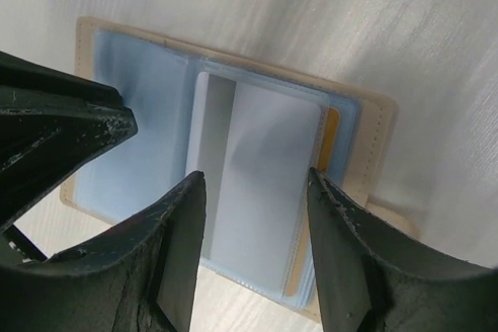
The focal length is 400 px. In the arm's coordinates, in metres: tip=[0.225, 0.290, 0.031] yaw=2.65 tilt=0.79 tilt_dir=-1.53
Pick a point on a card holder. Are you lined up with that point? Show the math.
Card holder: at (250, 122)
Spot straight below the gripper: (278, 165)
Offset right in the image ≈ -0.013 m
Offset up in the image ≈ 0.017 m
Image right, in the arm's axes = (cos(yaw), sin(yaw)) = (cos(2.65), sin(2.65)) = (-0.882, 0.472)
Image up, in the arm's axes = (-sin(yaw), cos(yaw)) = (-0.472, -0.882)
Move = offset right × image right + offset up × image up = -0.013 × (-0.882, 0.472) + 0.017 × (-0.472, -0.882) = (0.003, -0.021) m
Goal = tip + move = (0.225, 0.290) + (0.003, -0.021) = (0.228, 0.269) m
Distance to move = √(0.003² + (-0.021)²) = 0.021 m
Lined up (within 0.02 m)? 0.021 ≥ 0.02, so no
